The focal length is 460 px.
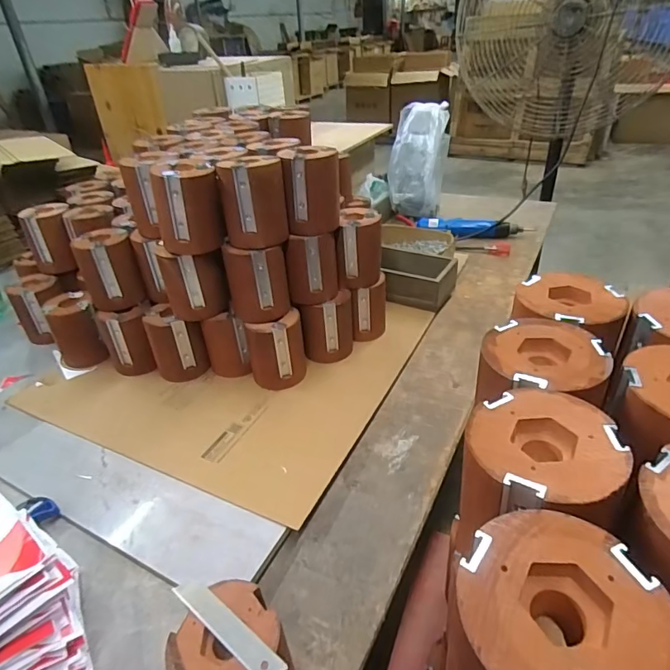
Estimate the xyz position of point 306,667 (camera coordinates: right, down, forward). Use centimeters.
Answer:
(-2.4, 28.1, 39.0)

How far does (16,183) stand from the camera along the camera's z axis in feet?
3.277

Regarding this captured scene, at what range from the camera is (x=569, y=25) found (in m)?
1.065

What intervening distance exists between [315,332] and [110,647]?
0.428 m

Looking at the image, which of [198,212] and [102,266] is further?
[102,266]

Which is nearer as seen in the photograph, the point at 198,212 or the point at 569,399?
the point at 569,399

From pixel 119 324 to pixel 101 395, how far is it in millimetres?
112

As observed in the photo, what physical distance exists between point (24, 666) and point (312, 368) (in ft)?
1.482

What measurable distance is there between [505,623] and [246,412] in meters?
0.488

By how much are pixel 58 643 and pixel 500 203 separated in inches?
48.55

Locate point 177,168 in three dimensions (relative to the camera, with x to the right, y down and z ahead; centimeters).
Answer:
(-19.1, -20.2, 55.9)

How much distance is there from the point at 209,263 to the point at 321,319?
173 mm

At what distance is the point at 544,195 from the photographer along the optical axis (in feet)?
4.649

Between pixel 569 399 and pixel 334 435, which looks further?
pixel 334 435

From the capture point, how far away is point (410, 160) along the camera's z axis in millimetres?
1107

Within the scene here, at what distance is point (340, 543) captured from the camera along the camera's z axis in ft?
1.575

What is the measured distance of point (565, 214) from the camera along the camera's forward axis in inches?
102.29

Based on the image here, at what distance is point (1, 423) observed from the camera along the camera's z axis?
25.55 inches

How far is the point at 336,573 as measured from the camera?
1.490ft

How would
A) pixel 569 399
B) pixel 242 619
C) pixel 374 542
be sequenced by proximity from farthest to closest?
1. pixel 374 542
2. pixel 242 619
3. pixel 569 399

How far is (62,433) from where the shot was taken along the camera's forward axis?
632 millimetres

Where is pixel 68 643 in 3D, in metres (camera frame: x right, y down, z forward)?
(-0.211, 0.244, 0.365)

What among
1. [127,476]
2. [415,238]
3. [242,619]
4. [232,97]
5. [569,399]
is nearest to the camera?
[569,399]
